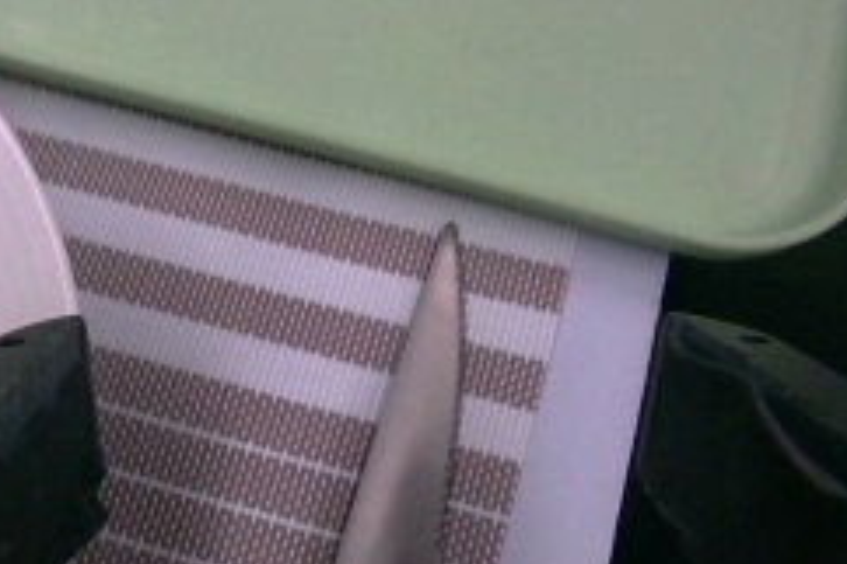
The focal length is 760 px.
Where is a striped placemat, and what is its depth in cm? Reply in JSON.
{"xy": [222, 495], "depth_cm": 16.0}
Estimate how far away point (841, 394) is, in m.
0.078
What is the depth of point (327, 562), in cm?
15.7
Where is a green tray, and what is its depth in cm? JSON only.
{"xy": [488, 89], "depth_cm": 17.9}
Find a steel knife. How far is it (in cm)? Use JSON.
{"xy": [390, 534], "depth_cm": 15.6}
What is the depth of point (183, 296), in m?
0.169
